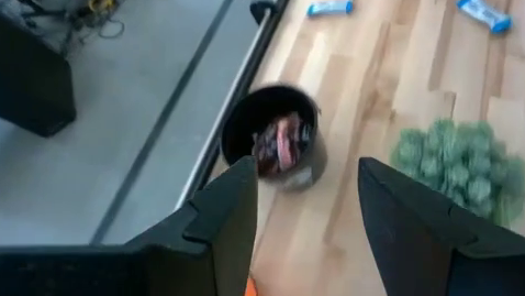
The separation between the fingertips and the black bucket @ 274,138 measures forty-three centimetres.
